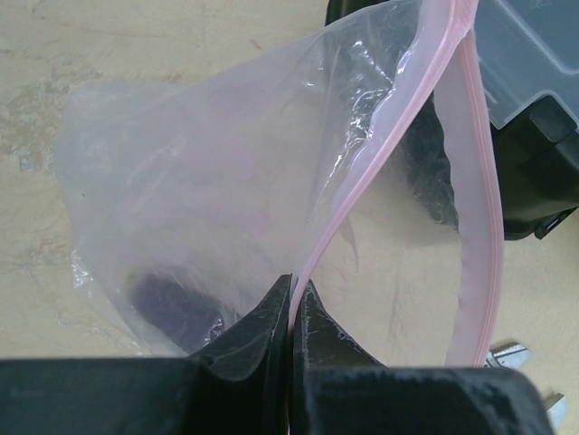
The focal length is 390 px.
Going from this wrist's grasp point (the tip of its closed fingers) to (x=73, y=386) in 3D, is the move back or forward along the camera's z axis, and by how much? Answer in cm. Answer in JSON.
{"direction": "back", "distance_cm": 11.6}

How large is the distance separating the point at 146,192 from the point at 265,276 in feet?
0.477

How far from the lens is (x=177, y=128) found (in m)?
0.398

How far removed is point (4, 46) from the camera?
16.57 inches

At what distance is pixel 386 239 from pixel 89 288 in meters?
0.290

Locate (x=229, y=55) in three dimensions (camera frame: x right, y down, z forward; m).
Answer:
(-0.061, -0.164, 0.402)

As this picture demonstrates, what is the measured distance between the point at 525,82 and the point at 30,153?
436mm

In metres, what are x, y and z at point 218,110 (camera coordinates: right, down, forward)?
(-0.070, -0.107, 0.395)

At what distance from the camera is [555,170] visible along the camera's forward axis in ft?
0.566

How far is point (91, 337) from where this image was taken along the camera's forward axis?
0.382 metres

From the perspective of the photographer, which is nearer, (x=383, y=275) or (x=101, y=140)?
(x=383, y=275)

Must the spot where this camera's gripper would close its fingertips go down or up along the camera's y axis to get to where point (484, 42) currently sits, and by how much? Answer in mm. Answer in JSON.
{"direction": "up", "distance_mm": 105}

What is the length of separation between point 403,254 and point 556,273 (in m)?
0.148

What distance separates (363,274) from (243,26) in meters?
0.278

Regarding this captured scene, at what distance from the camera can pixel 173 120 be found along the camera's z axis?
40.0 cm

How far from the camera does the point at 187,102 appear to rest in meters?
0.400

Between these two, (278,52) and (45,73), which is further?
(45,73)

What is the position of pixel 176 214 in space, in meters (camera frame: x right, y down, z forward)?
(-0.108, -0.003, 0.386)

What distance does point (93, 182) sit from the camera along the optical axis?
1.307 feet

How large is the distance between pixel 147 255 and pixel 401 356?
261 millimetres

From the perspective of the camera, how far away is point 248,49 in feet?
1.315

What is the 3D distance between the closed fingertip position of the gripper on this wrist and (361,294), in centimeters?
23.4

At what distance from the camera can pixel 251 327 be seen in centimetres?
9.3

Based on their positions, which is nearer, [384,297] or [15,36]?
[384,297]

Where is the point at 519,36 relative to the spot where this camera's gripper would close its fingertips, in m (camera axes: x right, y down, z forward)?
(0.102, -0.108, 0.022)

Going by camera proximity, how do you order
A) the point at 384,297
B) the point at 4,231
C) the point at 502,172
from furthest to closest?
the point at 4,231
the point at 384,297
the point at 502,172

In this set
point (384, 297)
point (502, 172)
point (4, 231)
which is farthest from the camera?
point (4, 231)
